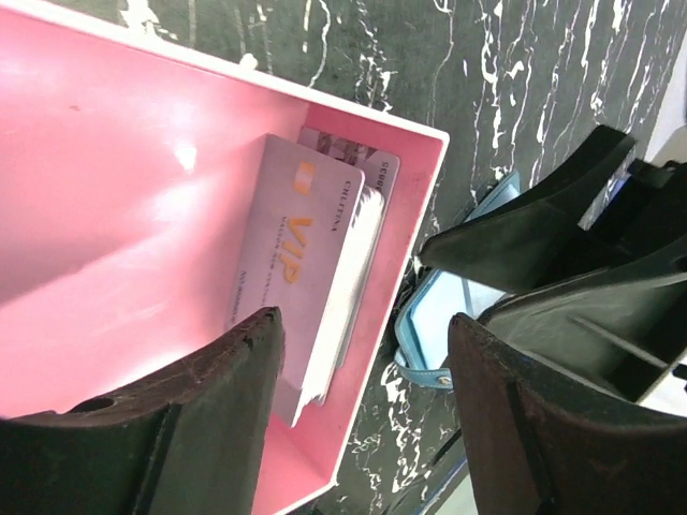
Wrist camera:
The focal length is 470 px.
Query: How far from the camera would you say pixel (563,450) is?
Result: 2.3 inches.
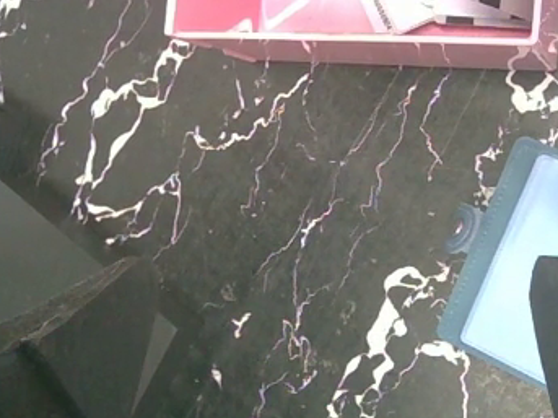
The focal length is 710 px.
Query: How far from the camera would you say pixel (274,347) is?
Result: 15.3 inches.
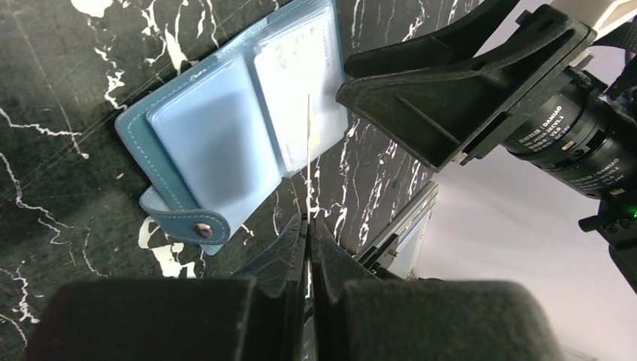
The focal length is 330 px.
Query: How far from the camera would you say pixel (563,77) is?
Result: 6.7 inches.
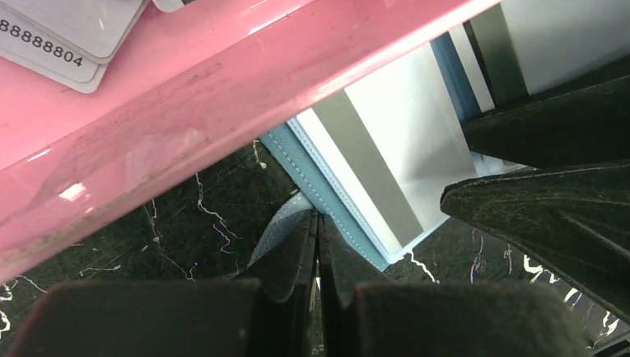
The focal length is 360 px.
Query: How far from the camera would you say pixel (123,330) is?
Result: 1.2 inches.
